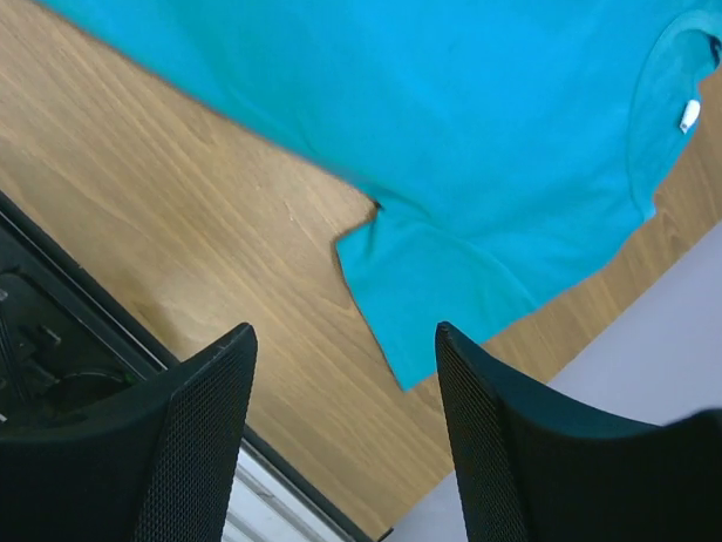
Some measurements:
The real-world distance between the spot at pixel (675, 241) and the spot at pixel (355, 223) is approximately 33.5 centimeters.
Relative to the camera, the spot at pixel (470, 242) sits at a depth of 37.3 centimeters.
The distance from the camera to the spot at pixel (662, 397) is 40.9 centimeters.
